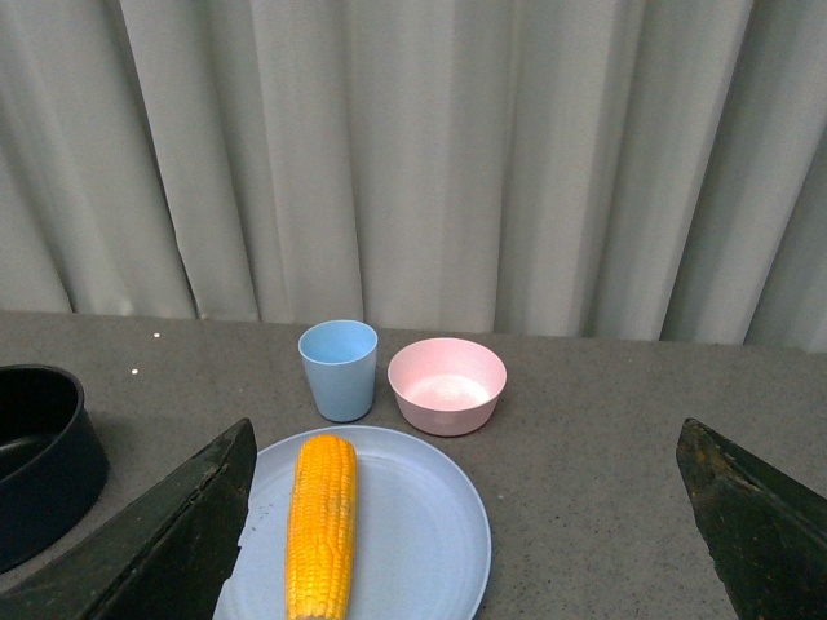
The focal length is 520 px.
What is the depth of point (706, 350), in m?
0.632
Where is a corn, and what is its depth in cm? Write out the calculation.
Position in the image: (323, 503)
Opposite edges: (288, 525), (355, 530)
Size in the image = sqrt((355 - 288)^2 + (530 - 525)^2) = 67 px
Real size ≈ 4.8 cm
Distance from the camera = focal length * real size / size in the image = 520 * 4.8 / 67 = 37.3 cm
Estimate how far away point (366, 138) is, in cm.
56.4
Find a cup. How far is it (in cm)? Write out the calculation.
Position in the image: (337, 349)
Opposite edges: (305, 371), (375, 371)
Size in the image = 375 - 305 = 70 px
Real size ≈ 6.7 cm
Distance from the camera = focal length * real size / size in the image = 520 * 6.7 / 70 = 49.8 cm
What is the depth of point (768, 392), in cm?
56.2
